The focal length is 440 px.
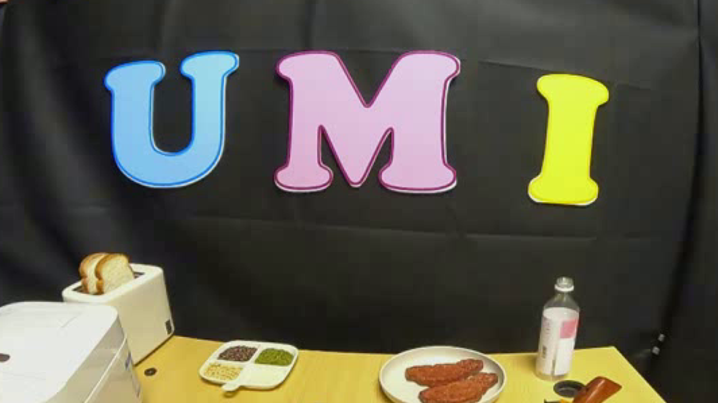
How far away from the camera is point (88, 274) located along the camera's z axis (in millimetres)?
641

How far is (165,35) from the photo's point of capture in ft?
2.66

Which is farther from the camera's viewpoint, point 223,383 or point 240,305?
point 240,305

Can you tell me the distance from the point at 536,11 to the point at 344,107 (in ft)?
1.56

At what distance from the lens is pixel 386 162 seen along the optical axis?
0.84 meters

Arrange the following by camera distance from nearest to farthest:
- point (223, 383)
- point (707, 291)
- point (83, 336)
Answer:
1. point (83, 336)
2. point (223, 383)
3. point (707, 291)

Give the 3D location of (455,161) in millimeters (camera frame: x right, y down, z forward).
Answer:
(188, -91, 830)

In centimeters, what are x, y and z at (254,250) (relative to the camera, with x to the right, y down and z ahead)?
(-21.7, 11.0, 86.5)

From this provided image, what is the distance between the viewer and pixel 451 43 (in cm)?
80.6

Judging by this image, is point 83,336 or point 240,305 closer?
point 83,336

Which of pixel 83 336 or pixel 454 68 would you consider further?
pixel 454 68

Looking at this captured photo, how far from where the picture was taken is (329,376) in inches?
26.51

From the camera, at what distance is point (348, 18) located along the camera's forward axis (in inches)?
31.73

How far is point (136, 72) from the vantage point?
821 mm

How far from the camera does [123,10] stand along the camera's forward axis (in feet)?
2.61

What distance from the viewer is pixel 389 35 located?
0.81m

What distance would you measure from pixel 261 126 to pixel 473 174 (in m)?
0.44

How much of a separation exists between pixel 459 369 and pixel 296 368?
0.926 feet

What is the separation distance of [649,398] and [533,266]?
407 mm

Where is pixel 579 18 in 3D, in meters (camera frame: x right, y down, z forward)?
(0.466, -0.474, 0.785)

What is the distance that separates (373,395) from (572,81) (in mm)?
794

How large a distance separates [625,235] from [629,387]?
42.2 cm

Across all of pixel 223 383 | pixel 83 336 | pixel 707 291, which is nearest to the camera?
pixel 83 336
